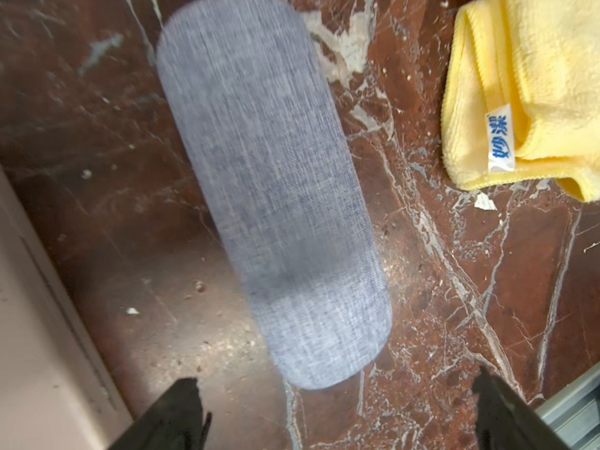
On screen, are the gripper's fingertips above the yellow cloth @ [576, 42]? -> No.
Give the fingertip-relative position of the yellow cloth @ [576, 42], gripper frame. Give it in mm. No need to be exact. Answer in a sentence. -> Expressed in the hand's own frame, the displacement to the yellow cloth is 109mm right, 75mm up and 111mm forward.
